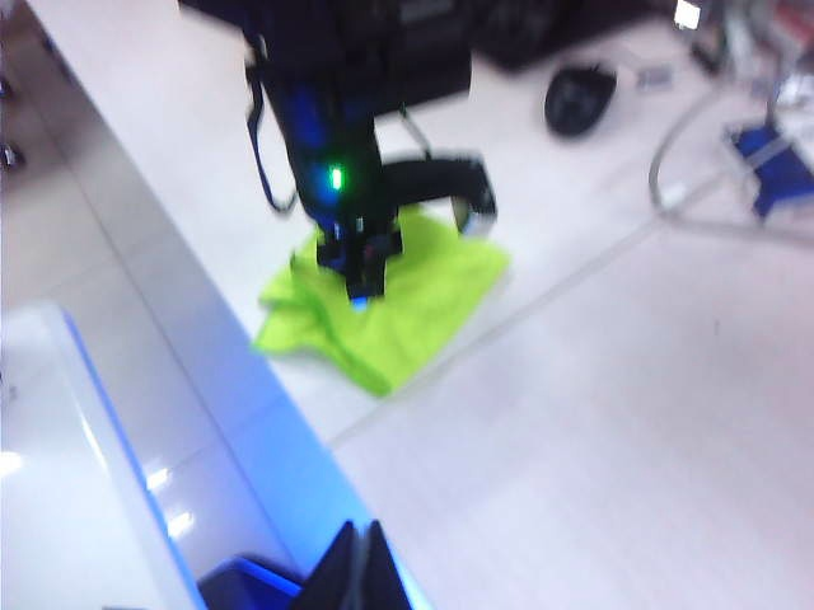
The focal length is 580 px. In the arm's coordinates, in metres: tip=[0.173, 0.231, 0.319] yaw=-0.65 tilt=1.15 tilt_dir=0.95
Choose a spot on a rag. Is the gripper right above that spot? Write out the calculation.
Rag: at (393, 305)
Where the gripper would land: below the picture
Error right in the picture ≈ -0.031 m
Error up in the picture ≈ 0.233 m
Picture right, in the arm's axes = (cos(yaw), sin(yaw)) = (cos(-0.65), sin(-0.65)) = (0.796, -0.605)
Picture up, in the arm's axes = (-sin(yaw), cos(yaw)) = (0.605, 0.796)
Move = error right · picture right + error up · picture up = -0.031 · (0.796, -0.605) + 0.233 · (0.605, 0.796) = (0.116, 0.204) m
New position = tip + move = (0.173, 0.231) + (0.116, 0.204) = (0.289, 0.435) m
Length of the move = √(0.116² + 0.204²) = 0.235 m
Lined up (within 0.02 m)? 0.235 ≥ 0.02, so no
